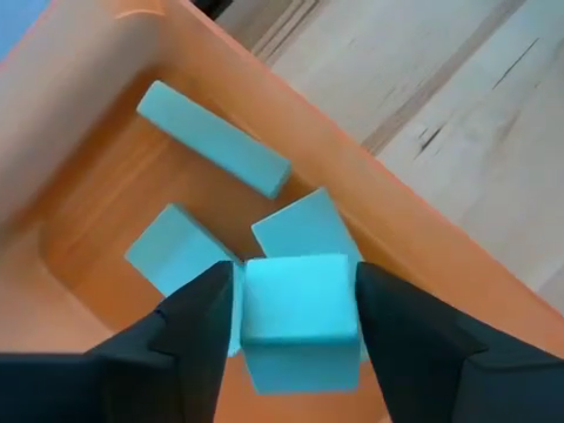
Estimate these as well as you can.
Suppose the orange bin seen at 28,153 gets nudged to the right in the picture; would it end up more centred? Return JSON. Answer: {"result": "yes"}
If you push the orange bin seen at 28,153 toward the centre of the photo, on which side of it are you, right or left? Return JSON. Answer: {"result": "left"}
